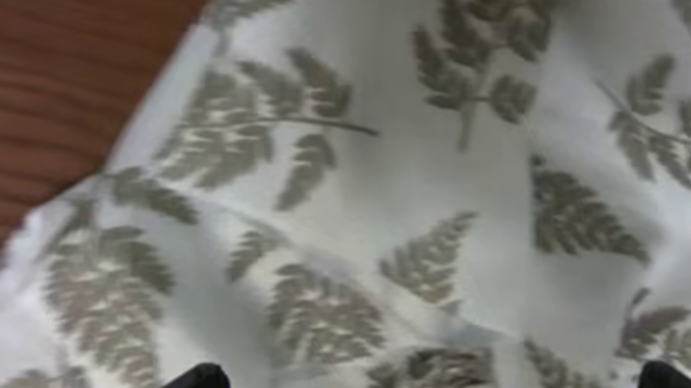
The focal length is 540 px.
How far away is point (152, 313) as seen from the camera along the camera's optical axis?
21.4 cm

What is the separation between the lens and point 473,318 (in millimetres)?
193

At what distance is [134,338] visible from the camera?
0.719 feet

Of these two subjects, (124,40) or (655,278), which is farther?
(124,40)

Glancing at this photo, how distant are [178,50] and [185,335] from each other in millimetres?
106

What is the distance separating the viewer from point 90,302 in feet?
0.721

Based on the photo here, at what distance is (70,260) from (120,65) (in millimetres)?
75

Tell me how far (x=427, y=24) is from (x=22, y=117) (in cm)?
15.6

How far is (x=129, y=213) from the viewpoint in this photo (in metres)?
0.204

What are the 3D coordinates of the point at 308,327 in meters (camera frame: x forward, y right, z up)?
(0.204, -0.013, -0.050)

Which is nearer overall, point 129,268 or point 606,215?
point 606,215

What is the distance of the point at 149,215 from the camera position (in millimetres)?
203

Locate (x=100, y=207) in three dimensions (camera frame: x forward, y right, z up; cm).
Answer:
(20.7, -8.7, -0.5)

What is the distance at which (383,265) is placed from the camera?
0.198m

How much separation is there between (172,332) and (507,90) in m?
0.154

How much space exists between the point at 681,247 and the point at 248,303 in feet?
0.530

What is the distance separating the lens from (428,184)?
0.195 metres

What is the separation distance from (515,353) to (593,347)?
0.030 metres

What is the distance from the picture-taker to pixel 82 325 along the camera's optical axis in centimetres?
22.2

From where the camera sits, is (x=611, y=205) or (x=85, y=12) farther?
(x=85, y=12)

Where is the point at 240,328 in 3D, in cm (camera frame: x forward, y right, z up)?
(20.9, -3.8, -5.0)
